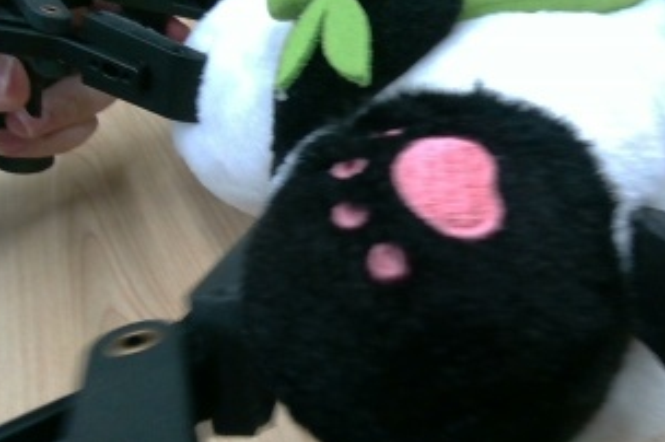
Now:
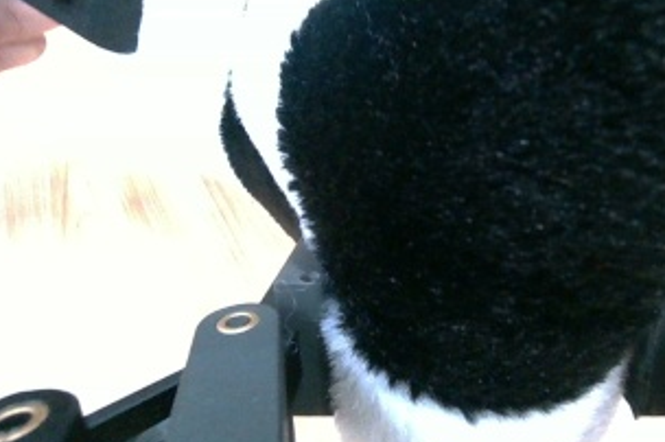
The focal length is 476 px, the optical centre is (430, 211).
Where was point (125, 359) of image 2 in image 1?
hidden
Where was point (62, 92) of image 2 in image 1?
hidden
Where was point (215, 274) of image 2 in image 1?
hidden
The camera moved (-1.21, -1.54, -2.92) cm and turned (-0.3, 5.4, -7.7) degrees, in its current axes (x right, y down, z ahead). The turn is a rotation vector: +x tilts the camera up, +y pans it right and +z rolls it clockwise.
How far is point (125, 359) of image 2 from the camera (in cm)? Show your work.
Same point in image 1: hidden, so can't triangulate
Depth by eye: about 20.1 cm
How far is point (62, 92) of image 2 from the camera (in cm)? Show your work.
Same point in image 1: hidden, so can't triangulate
Depth by eye: about 32.5 cm
